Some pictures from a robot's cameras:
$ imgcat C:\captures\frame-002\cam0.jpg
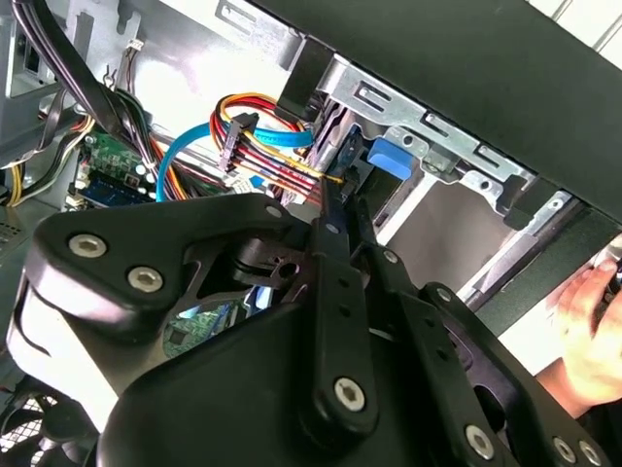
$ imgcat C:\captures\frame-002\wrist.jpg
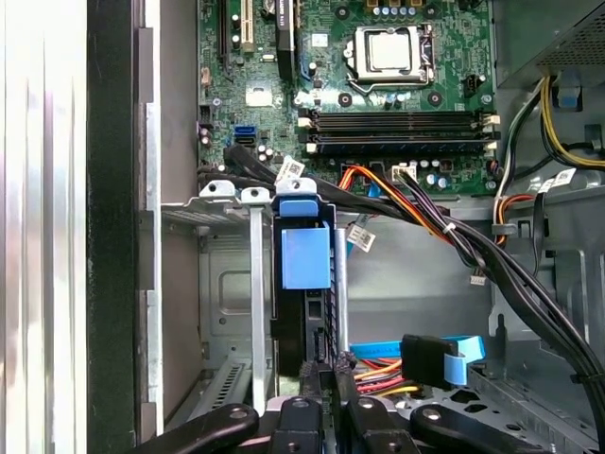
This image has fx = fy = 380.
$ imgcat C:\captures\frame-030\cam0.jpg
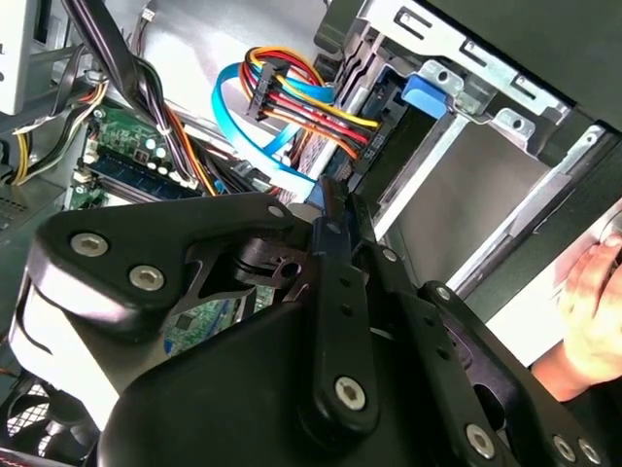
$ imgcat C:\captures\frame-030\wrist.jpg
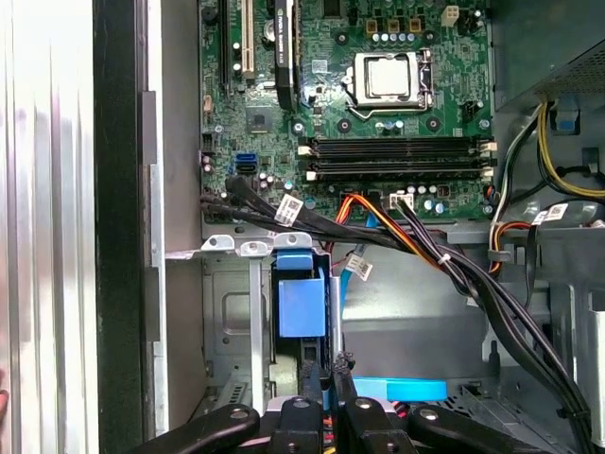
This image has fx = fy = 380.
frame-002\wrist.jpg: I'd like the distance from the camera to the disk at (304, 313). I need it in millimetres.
165 mm or so.

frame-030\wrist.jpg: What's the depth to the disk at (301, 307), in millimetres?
The disk at (301, 307) sits about 171 mm away.

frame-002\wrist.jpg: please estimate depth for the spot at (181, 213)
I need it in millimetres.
201 mm, roughly.

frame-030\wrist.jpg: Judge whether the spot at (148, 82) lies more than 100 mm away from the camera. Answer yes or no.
yes

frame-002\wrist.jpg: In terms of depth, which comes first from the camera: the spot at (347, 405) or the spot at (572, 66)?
The spot at (347, 405) is closest.

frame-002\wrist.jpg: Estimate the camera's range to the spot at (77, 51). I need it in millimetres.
322 mm or so.

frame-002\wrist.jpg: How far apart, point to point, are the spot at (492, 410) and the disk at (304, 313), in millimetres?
Around 168 mm, point to point.

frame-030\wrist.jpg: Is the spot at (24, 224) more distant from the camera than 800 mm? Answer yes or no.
no

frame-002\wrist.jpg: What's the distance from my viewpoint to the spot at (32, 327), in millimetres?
312 mm or so.

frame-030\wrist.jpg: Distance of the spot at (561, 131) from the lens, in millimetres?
It's about 325 mm away.

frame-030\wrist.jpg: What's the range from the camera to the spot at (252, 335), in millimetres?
Maybe 173 mm.

